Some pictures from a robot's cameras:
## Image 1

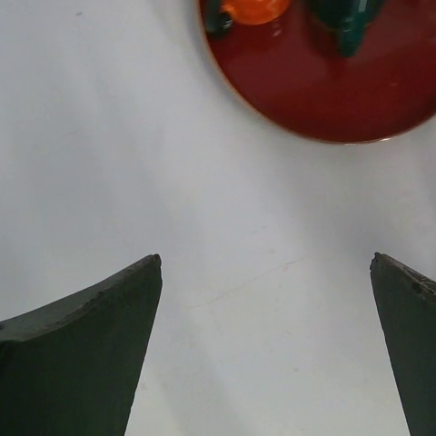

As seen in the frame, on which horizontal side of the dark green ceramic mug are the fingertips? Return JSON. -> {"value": "left"}
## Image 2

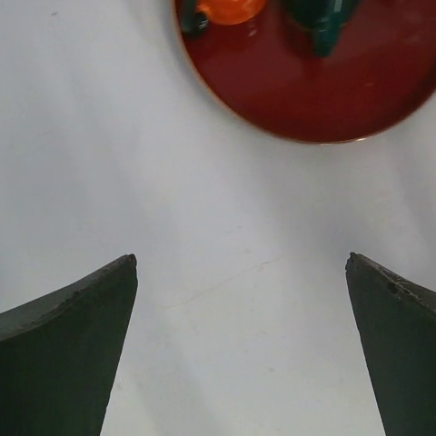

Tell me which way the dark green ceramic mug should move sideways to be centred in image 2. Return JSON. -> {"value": "left"}
